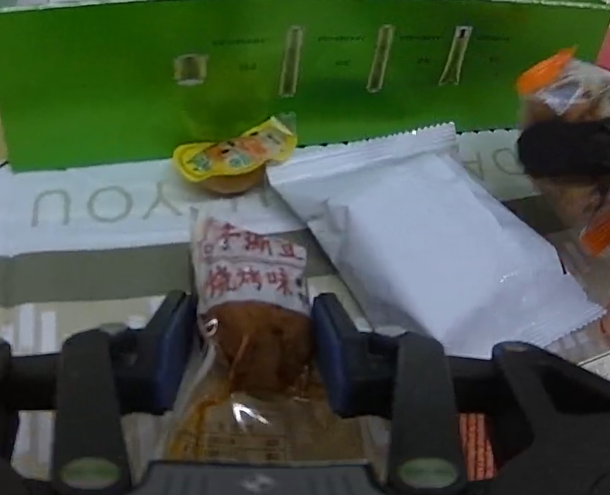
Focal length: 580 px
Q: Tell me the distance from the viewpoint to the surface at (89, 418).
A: Roughly 7 cm.
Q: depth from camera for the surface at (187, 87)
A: Roughly 20 cm.
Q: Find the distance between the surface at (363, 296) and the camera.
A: Roughly 17 cm.
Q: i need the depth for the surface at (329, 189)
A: Roughly 19 cm.
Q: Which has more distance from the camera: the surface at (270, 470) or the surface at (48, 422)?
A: The surface at (48, 422).
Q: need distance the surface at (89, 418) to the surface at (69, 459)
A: Roughly 1 cm.
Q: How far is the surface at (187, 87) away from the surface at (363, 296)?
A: Roughly 10 cm.
